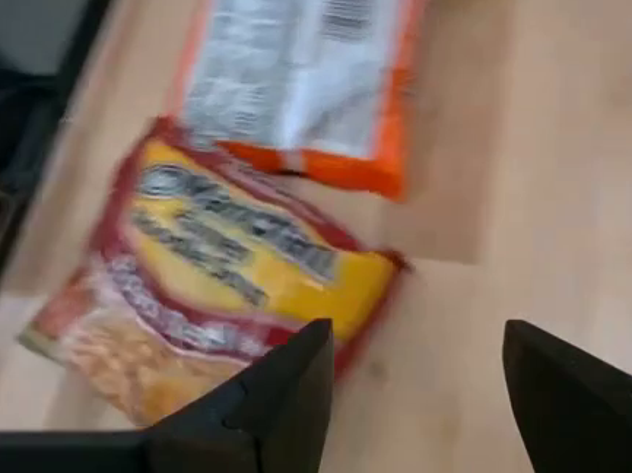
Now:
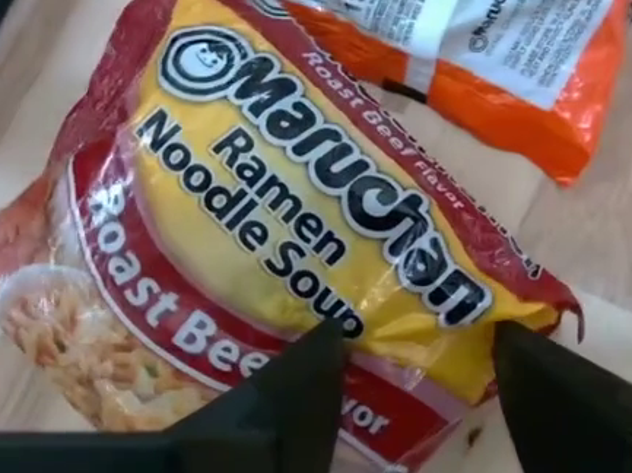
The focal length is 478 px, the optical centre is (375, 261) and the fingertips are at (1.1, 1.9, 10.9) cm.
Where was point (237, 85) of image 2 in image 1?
[184, 188]
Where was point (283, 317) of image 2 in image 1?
[222, 300]
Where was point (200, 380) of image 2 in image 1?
[183, 353]
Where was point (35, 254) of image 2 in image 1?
[87, 308]
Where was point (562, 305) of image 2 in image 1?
[394, 258]
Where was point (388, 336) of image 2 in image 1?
[288, 295]
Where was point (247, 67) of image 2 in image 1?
[189, 179]
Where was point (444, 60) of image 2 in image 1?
[305, 148]
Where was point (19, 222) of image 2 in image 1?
[74, 293]
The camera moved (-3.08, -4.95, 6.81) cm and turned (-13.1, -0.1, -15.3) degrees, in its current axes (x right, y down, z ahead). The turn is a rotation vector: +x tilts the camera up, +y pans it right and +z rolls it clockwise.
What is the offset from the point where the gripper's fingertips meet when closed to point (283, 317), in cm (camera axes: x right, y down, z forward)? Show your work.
In image 1: (222, 300)
Lens distortion: small
Without the rotation = (222, 300) rotated by (13.1, 0.1, 15.3) degrees = (230, 149)
Shift in y = 149 − 317 = -168 px
Pixels from centre = 149 − 261 = -112 px
Depth = (focal length × move down − pixels from centre × move ahead) / shift = (478 × (-4.95) − (-112) × 6.81) / (-168) = (-2366.1 − (-762.72)) / (-168) = -1603.38 / (-168) = 9.5 cm
Right of the camera = (x − centre x) × depth / focal length = (283 − 375) × 9.5 / 478 = -1.8 cm
Down from the camera = (y − centre y) × depth / focal length = (317 − 261) × 9.5 / 478 = 1.1 cm
Offset = (right, down, depth) − fingertips = (-1.8, 1.1, 9.5) − (1.1, 1.9, 10.9) = (-2.9, -0.8, -1.4) cm
Between the fingers? maybe
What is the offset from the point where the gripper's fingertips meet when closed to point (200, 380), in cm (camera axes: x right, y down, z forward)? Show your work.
In image 1: (183, 353)
Lens distortion: small
Without the rotation = (183, 353) rotated by (13.1, 0.1, 15.3) degrees = (182, 191)
Shift in y = 191 − 380 = -189 px
Pixels from centre = 191 − 261 = -70 px
Depth = (focal length × move down − pixels from centre × move ahead) / shift = (478 × (-4.95) − (-70) × 6.81) / (-189) = (-2366.1 − (-476.7)) / (-189) = -1889.4 / (-189) = 10.0 cm
Right of the camera = (x − centre x) × depth / focal length = (200 − 375) × 10.0 / 478 = -3.7 cm
Down from the camera = (y − centre y) × depth / focal length = (380 − 261) × 10.0 / 478 = 2.5 cm
Offset = (right, down, depth) − fingertips = (-3.7, 2.5, 10.0) − (1.1, 1.9, 10.9) = (-4.8, 0.6, -0.9) cm
Between the fingers? maybe
